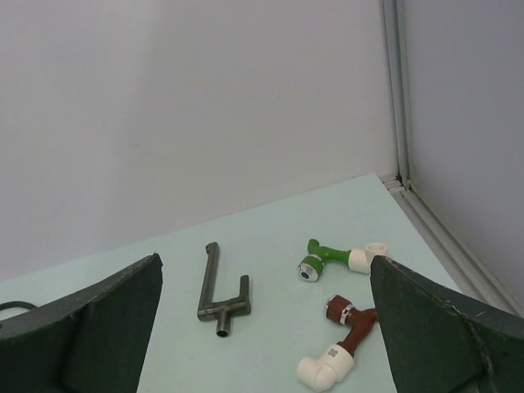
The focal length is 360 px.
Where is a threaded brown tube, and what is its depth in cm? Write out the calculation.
Position in the image: (340, 311)
Endpoints: (326, 307), (367, 335)
Apparent span = √((367 - 326)² + (335 - 307)²) = 50 px
True span ≈ 6.5 cm
Distance from the camera = focal length × true span / apparent span = 360 × 6.5 / 50 = 46.8 cm
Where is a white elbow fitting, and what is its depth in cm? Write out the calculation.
Position in the image: (320, 374)
Endpoints: (301, 380), (352, 356)
Apparent span = √((352 - 301)² + (380 - 356)²) = 56 px
True span ≈ 7.0 cm
Distance from the camera = focal length × true span / apparent span = 360 × 7.0 / 56 = 45.0 cm
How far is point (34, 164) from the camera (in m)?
0.736
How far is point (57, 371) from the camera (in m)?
0.076
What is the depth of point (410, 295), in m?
0.108
